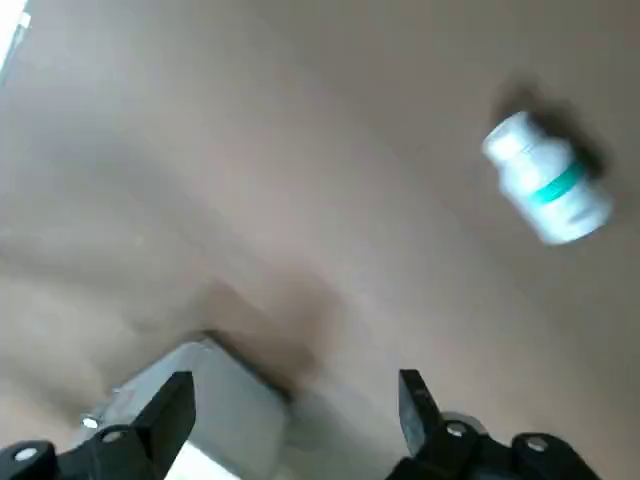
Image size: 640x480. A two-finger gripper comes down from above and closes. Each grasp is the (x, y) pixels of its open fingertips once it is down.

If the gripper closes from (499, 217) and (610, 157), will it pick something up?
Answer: Yes

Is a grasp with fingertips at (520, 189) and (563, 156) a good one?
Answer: No

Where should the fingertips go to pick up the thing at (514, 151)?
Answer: [[499, 195], [581, 142]]

